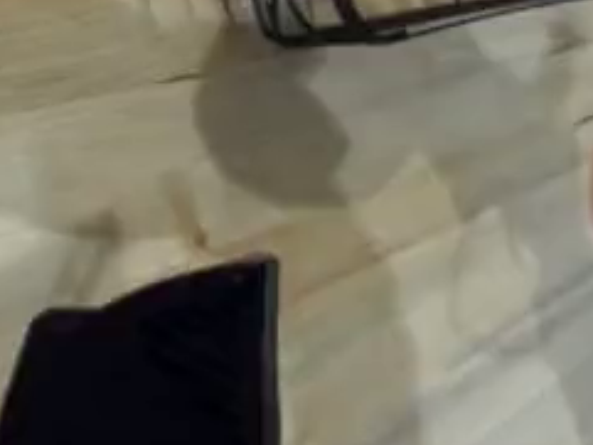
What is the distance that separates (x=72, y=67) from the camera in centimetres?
42.3

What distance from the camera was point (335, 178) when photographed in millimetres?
541

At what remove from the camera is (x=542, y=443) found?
681mm

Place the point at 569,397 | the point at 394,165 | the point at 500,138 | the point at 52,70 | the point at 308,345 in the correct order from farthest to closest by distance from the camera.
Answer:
the point at 569,397 > the point at 500,138 > the point at 394,165 > the point at 308,345 > the point at 52,70

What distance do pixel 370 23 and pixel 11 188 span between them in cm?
19.7

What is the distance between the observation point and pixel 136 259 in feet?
1.455

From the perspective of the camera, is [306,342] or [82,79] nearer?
[82,79]

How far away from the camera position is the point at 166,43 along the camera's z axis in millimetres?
460

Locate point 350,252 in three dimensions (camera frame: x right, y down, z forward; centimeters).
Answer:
(3.3, 1.8, 54.7)

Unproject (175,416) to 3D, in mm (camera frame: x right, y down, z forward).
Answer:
(-18, 29, 136)

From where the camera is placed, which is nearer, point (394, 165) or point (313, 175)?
point (313, 175)

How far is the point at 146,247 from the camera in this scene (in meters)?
0.447

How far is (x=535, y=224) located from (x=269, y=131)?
27.0 centimetres

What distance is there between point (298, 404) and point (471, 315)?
0.170 m

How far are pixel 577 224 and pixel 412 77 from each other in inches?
8.77

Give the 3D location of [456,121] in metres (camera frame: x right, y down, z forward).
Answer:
(0.111, -0.070, 0.624)

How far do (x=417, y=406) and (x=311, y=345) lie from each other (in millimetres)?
106

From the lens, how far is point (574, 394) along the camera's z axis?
0.714 m

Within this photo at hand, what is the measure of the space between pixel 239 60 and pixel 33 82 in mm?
126

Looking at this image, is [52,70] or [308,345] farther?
[308,345]

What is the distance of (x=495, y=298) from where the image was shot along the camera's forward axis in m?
0.646

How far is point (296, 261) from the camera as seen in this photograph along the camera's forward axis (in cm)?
51.6

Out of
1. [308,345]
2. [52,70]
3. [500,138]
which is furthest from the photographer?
[500,138]
